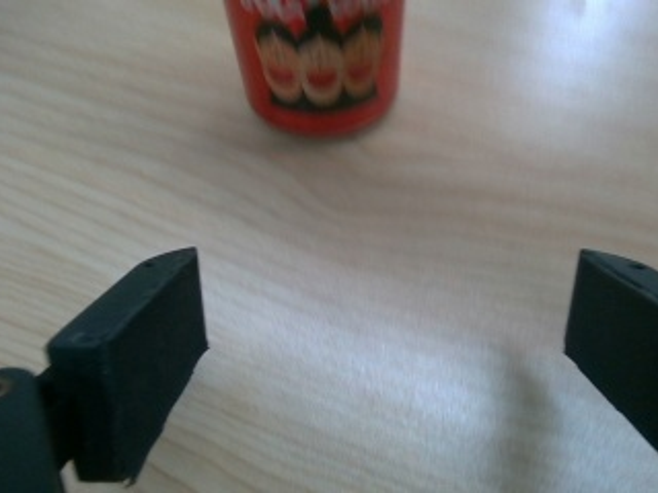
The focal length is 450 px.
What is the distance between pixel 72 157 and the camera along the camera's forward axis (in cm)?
16.1

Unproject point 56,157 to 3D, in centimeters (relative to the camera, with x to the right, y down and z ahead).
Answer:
(-9.6, -3.2, 16.1)

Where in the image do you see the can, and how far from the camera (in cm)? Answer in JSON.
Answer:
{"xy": [315, 64], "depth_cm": 13.2}

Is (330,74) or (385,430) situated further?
(330,74)

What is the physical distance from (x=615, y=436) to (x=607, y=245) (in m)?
0.056

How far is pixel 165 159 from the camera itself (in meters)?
0.158

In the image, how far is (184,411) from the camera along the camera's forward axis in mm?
112

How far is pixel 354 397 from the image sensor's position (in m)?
0.112

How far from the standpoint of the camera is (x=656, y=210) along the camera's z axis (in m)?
0.137

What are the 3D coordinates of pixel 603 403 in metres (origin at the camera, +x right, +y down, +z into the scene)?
(0.068, 0.039, 0.108)

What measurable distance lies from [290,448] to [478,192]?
3.76 inches

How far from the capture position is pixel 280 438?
0.108 meters

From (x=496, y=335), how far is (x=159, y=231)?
4.12 inches

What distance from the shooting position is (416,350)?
0.385ft

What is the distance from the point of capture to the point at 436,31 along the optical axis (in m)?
0.192

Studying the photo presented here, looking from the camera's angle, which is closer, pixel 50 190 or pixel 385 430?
pixel 385 430

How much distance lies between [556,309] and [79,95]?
0.187m
